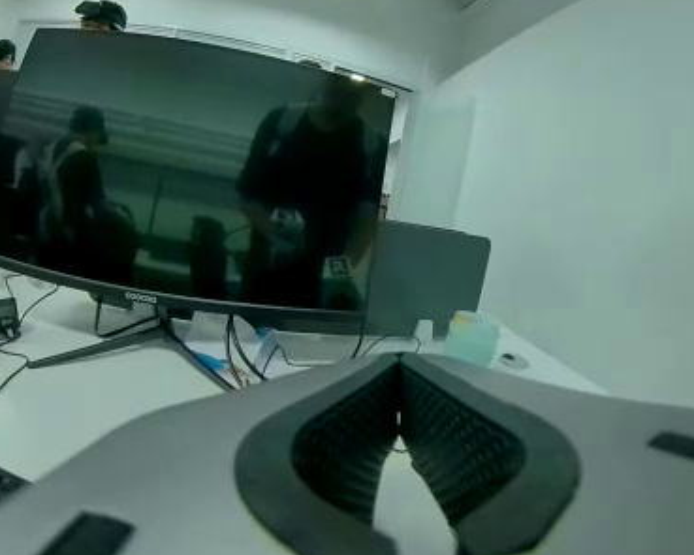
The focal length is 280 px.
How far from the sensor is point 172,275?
0.35 m

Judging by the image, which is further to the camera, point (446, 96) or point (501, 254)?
point (446, 96)

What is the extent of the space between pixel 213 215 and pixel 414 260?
0.36 metres

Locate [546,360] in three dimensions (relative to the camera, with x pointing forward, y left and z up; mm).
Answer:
(562, -446, -213)

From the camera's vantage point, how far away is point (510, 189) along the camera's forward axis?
58.78 inches

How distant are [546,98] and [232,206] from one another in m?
1.76

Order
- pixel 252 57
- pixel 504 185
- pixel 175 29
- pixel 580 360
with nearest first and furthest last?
1. pixel 252 57
2. pixel 580 360
3. pixel 504 185
4. pixel 175 29

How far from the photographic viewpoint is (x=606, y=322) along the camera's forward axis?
0.91 metres

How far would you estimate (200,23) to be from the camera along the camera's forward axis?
6.334ft

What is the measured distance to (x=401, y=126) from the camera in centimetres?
270.8

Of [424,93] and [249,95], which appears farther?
[424,93]

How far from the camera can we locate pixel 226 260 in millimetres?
367

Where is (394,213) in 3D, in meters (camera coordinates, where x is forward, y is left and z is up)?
(3.096, -0.520, 0.713)

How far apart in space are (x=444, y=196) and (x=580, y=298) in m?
1.47

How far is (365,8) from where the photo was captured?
6.813ft

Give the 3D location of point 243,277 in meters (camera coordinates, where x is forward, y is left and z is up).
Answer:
(0.376, 0.136, -0.002)

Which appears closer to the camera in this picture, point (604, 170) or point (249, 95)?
point (249, 95)

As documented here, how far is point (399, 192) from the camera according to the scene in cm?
302.1

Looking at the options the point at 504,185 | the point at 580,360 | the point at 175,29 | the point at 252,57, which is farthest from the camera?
the point at 175,29

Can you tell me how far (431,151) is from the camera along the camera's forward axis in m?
2.48

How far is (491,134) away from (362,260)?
1.86m

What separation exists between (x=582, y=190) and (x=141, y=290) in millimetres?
1574

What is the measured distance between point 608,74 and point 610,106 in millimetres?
183
